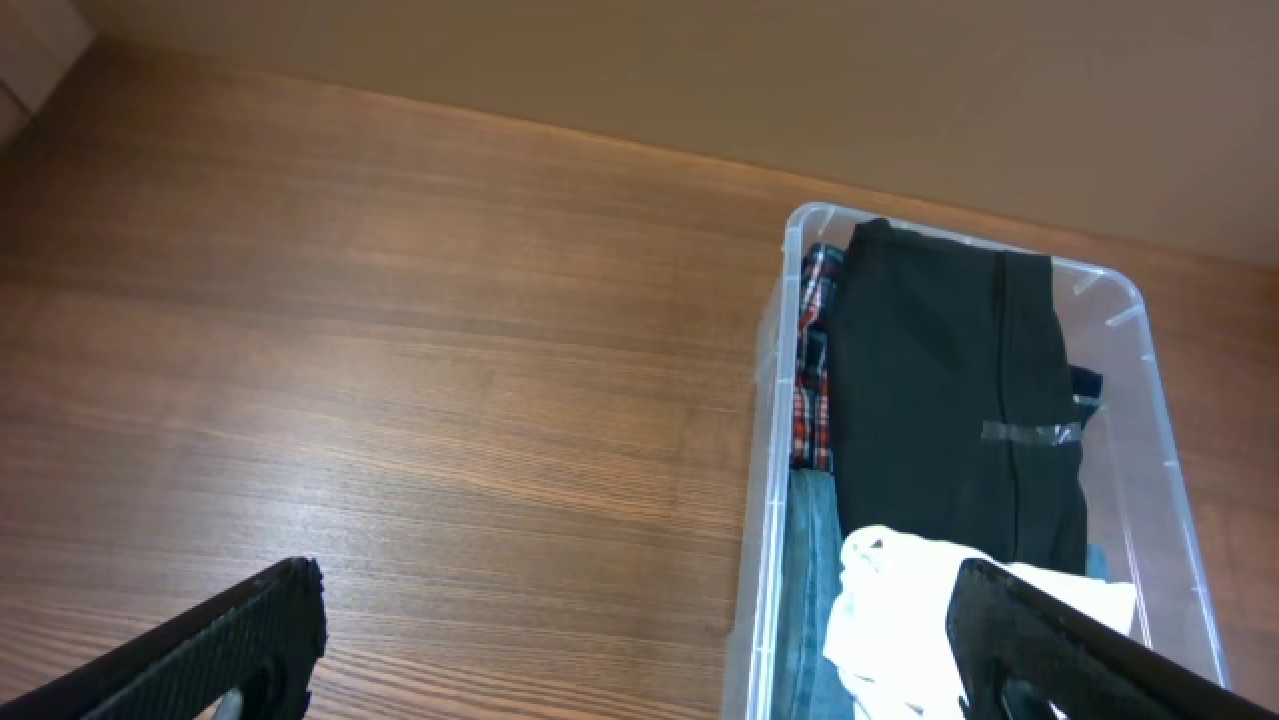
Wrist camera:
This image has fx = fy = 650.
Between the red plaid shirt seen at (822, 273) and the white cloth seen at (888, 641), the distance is 25.0 cm.
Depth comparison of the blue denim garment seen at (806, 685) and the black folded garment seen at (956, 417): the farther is the black folded garment.
